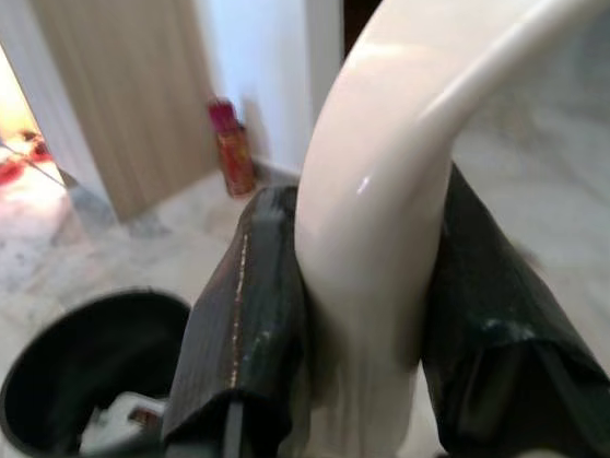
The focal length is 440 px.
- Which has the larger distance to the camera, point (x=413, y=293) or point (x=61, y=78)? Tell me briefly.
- Point (x=61, y=78) is the more distant one.
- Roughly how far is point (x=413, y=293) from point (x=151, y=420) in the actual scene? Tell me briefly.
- They're about 853 millimetres apart.
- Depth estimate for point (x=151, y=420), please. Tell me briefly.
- Looks like 799 millimetres.
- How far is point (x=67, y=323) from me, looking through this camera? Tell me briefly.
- Point (x=67, y=323) sits about 752 millimetres away.
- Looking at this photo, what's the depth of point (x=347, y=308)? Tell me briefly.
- I'd estimate 64 millimetres.
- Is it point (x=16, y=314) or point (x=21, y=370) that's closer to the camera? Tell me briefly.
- Point (x=21, y=370) sits closer.
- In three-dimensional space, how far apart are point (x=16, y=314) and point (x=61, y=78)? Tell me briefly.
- Somewhere around 577 millimetres.
